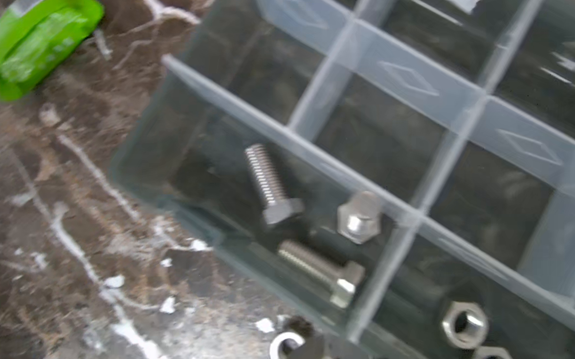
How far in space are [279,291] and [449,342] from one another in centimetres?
10.3

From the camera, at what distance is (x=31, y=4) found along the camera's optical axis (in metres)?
0.24

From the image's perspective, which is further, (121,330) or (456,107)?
(121,330)

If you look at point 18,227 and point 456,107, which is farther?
point 18,227

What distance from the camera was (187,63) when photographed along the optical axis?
19.2cm

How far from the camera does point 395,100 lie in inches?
8.20

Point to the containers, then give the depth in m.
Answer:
(406, 76), 0.177 m

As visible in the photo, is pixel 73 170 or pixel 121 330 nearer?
pixel 121 330

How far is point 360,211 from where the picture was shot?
0.15 meters

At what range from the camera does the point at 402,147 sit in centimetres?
20.3

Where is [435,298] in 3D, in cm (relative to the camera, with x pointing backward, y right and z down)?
(-18.7, 9.0, 6.7)

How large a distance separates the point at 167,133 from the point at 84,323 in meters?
0.13

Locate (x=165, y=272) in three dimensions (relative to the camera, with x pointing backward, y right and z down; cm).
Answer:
(-22.2, -7.6, 5.6)

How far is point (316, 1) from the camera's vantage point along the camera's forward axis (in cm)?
17.3

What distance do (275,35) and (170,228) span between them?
0.456 ft

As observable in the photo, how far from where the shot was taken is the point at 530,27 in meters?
0.17

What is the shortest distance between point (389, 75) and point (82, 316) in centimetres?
23.9

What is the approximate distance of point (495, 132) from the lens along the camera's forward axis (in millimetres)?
168
